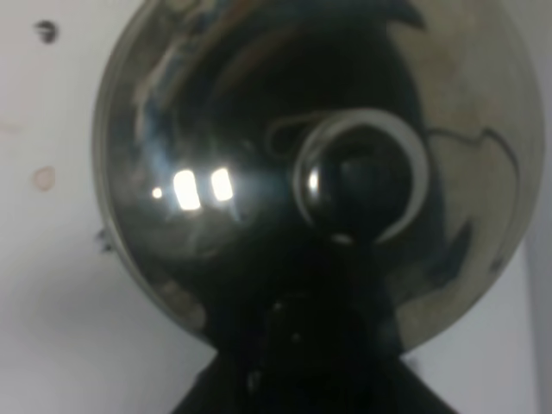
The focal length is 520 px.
Input: Find the distance between the spot at (44, 119) and the camera. [centimeters]
Output: About 19.1 cm
Input: What distance is the spot at (37, 335) from the camera at? [centimeters]
Output: About 19.7 cm
Input: Along the viewing direction, how far away is the spot at (103, 333)? [centimeters]
Output: About 21.2 cm
